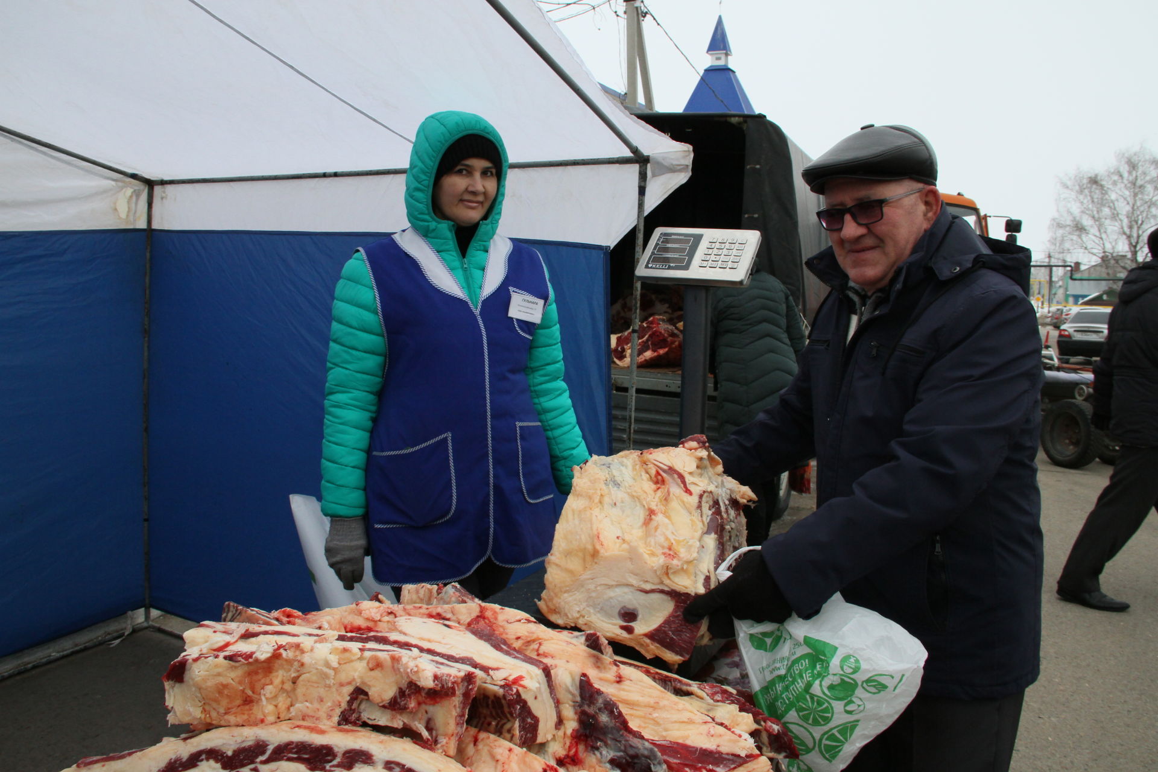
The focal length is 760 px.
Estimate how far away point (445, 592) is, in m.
1.616
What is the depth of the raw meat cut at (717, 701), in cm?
139.4
